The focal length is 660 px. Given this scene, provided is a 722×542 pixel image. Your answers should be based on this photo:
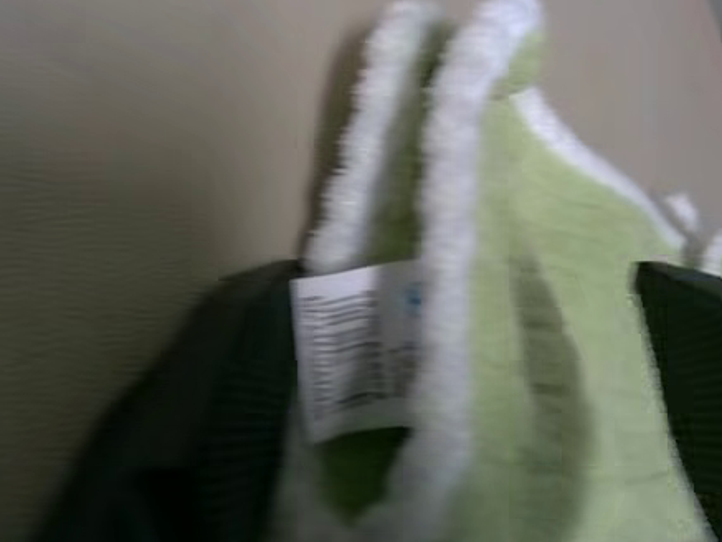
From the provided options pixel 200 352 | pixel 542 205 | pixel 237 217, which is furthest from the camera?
pixel 542 205

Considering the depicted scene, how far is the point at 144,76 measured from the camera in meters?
0.088

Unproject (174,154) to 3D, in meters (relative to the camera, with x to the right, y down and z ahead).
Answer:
(-0.026, -0.016, 0.090)

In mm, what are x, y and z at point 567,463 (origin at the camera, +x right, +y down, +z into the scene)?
(37, 34, 116)

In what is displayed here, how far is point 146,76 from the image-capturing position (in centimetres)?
8.9

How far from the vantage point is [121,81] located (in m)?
0.086

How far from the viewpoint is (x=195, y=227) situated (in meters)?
0.091

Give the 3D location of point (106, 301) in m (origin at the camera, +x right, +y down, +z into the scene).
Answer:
(-0.030, 0.004, 0.080)

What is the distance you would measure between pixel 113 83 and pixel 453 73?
52mm

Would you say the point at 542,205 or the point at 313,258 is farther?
the point at 542,205

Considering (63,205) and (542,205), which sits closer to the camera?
(63,205)

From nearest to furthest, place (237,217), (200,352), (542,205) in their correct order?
(200,352)
(237,217)
(542,205)

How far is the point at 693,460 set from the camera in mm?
82

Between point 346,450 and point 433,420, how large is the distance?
1.4cm

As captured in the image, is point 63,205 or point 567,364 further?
point 567,364

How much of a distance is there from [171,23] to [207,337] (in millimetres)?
48

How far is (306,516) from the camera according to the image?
8.7cm

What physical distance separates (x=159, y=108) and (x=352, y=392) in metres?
0.047

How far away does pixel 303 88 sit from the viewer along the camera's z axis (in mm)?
110

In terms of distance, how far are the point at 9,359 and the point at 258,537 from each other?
0.033m

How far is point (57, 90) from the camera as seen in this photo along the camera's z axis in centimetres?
7.9

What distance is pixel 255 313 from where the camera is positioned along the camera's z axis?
0.253ft
